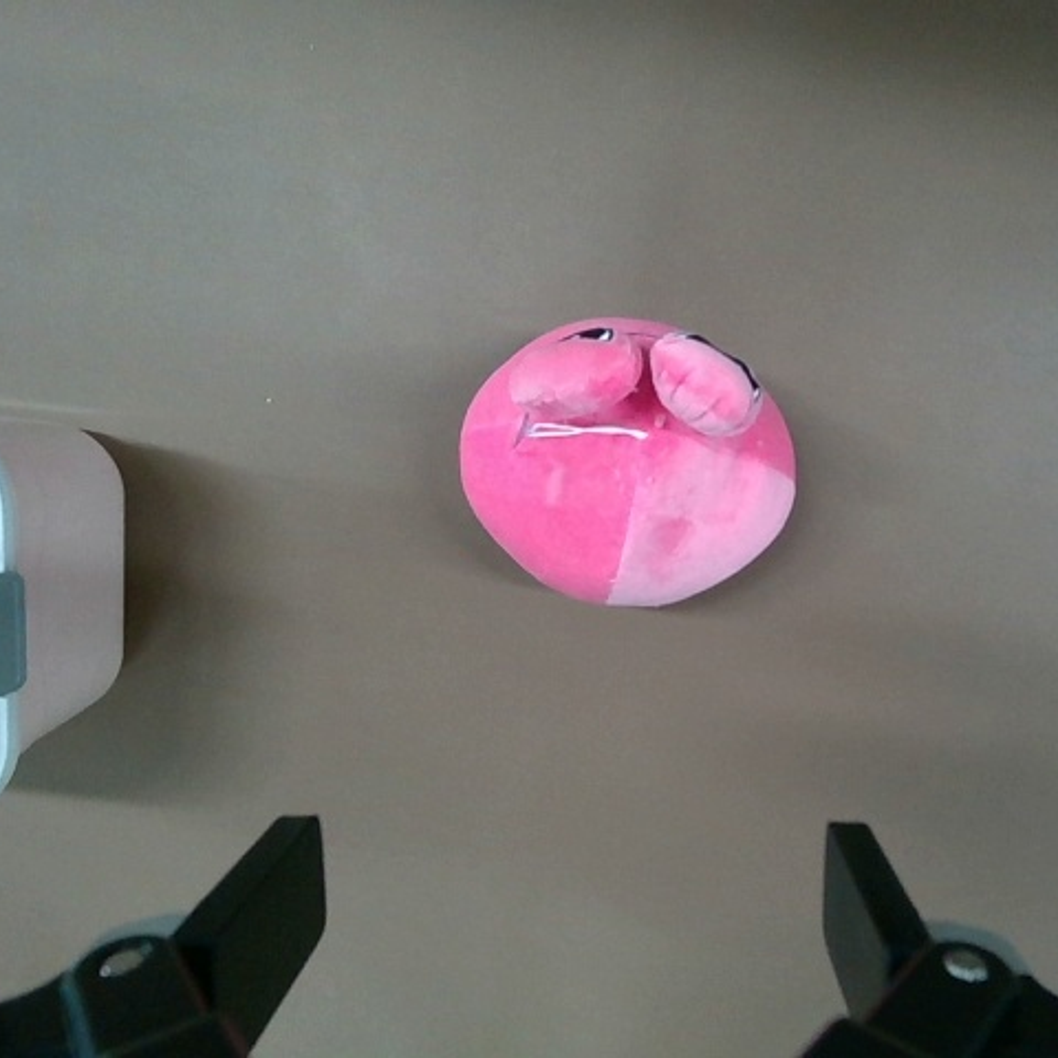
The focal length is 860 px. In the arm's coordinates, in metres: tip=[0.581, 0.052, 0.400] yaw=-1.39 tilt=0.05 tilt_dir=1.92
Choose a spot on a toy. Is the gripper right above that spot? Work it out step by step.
Toy: at (627, 461)
Where the gripper would land: (644, 578)
Gap right in the picture ≈ -0.007 m
Gap up in the picture ≈ 0.062 m
Picture right, in the arm's axes = (cos(yaw), sin(yaw)) = (cos(-1.39), sin(-1.39)) = (0.180, -0.984)
Picture up, in the arm's axes = (-sin(yaw), cos(yaw)) = (0.984, 0.180)
Move = gap right · picture right + gap up · picture up = -0.007 · (0.180, -0.984) + 0.062 · (0.984, 0.180) = (0.060, 0.018) m
Target = tip + move = (0.581, 0.052) + (0.060, 0.018) = (0.641, 0.070) m
Distance to move = √(0.060² + 0.018²) = 0.063 m
Lined up (within 0.02 m)? 0.063 ≥ 0.02, so no
